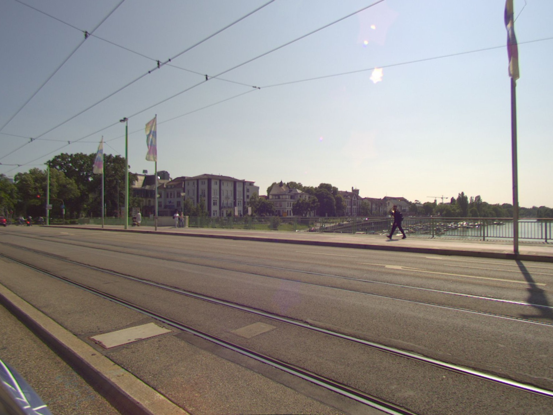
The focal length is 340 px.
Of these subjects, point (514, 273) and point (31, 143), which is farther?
point (31, 143)

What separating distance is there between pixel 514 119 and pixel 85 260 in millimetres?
15245

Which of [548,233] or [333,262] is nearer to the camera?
[333,262]

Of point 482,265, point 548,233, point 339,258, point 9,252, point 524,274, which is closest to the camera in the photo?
point 524,274

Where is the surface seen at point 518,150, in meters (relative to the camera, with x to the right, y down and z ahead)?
(8.69, -2.00, 12.17)

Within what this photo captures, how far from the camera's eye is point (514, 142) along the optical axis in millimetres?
12152

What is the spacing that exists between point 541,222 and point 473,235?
2911 mm

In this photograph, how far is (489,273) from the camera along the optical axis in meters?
8.53

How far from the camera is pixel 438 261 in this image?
37.3 feet

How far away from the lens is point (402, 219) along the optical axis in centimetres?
1794

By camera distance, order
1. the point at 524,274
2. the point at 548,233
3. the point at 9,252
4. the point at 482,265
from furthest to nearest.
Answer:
the point at 548,233 → the point at 9,252 → the point at 482,265 → the point at 524,274

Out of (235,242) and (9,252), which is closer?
(9,252)

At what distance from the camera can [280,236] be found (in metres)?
22.1

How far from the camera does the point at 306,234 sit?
942 inches

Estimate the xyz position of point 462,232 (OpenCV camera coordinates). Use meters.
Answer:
(9.67, 1.27, 17.71)

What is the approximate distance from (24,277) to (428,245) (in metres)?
14.4

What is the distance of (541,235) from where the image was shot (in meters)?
15.3

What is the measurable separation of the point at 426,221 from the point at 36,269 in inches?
688

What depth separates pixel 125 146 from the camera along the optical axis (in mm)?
34567

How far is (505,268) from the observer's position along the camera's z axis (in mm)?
9515

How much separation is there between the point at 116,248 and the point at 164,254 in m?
3.50

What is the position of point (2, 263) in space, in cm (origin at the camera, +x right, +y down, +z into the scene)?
(-800, 160, 1030)

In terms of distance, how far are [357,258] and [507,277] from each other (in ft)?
15.5
